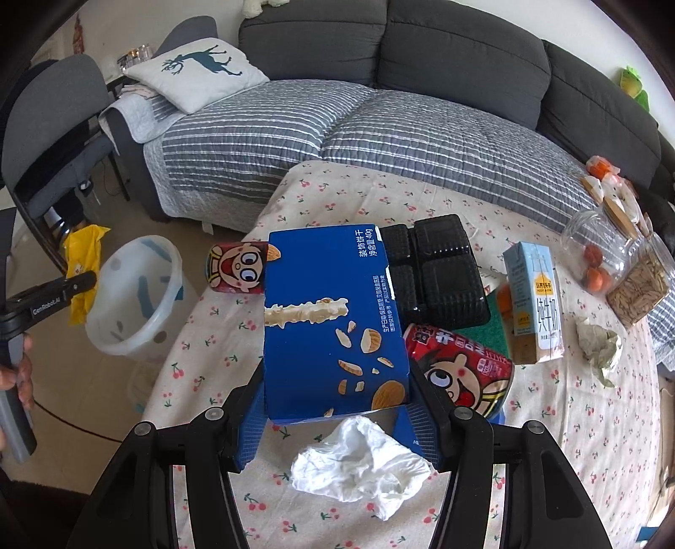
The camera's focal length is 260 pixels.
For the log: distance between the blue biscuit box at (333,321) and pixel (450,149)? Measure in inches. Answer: about 16.2 inches
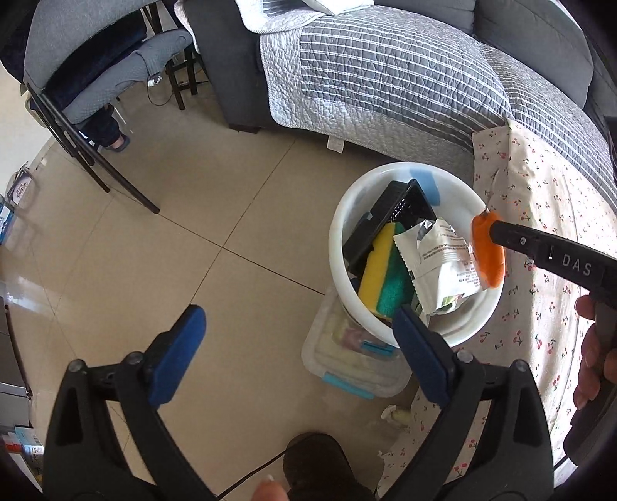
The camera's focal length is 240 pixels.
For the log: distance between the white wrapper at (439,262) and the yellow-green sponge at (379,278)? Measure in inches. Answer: about 2.2 inches
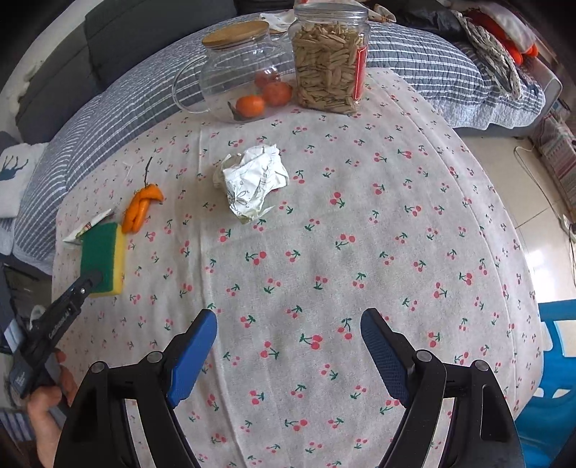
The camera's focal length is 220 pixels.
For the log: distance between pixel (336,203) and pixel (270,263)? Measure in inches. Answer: about 3.2 inches
